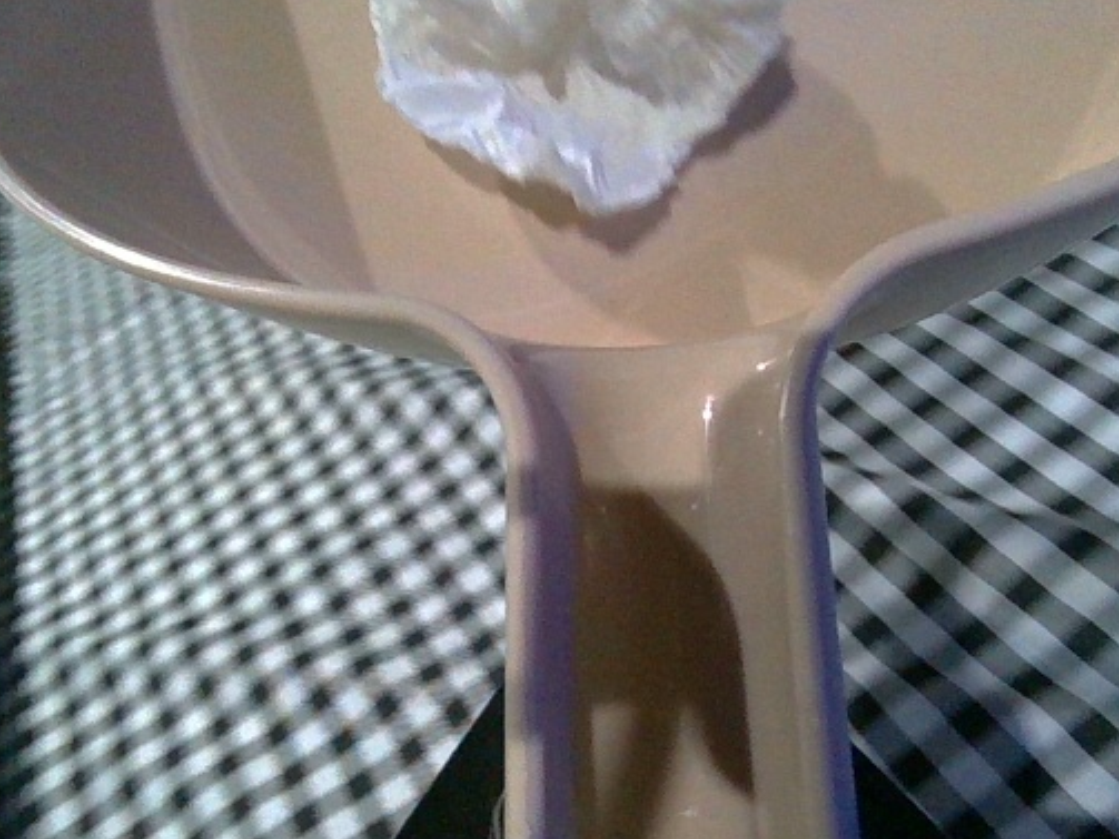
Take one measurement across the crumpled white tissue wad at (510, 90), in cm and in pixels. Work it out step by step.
Physical span ≈ 6.7 cm
Endpoints: (381, 90), (746, 90)
Apparent span = 746 − 381 = 365 px
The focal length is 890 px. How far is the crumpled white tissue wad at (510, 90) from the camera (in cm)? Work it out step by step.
Distance from the camera = focal length × physical span ÷ apparent span = 890 × 6.7 ÷ 365 = 16.3 cm
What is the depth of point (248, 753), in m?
0.328
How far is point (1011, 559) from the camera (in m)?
0.265
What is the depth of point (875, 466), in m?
0.309
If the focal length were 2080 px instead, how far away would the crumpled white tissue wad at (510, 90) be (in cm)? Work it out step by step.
Distance from the camera = focal length × physical span ÷ apparent span = 2080 × 6.7 ÷ 365 = 38.2 cm
